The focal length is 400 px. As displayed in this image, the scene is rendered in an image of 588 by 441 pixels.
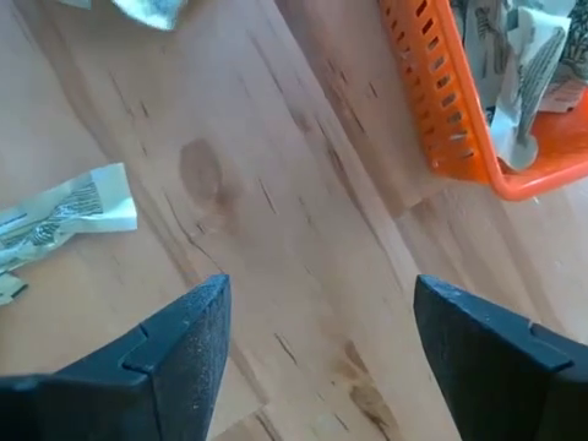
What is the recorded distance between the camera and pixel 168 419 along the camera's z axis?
0.212ft

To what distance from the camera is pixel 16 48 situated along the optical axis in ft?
0.535

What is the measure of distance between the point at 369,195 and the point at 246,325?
81 millimetres

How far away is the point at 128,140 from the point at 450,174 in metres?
0.138

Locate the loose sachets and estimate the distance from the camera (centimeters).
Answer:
(58, 214), 15.5 centimeters

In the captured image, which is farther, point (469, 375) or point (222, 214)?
point (222, 214)

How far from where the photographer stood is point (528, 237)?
199 mm

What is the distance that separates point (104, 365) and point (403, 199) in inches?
6.09

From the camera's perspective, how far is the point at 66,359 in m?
0.162

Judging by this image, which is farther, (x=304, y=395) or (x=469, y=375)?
(x=304, y=395)

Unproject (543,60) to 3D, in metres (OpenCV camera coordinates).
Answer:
(0.093, -0.060, 0.148)

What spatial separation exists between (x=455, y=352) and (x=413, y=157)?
122 mm

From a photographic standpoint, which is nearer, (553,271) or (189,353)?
(189,353)

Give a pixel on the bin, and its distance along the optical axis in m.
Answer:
(468,110), 0.137 m

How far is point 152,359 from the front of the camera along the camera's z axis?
6.2 centimetres

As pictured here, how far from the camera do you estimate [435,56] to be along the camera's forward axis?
14.8cm

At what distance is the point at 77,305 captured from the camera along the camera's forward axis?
0.163 m

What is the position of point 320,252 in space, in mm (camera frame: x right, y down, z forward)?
(12, 15, 181)

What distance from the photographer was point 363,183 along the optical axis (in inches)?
7.29
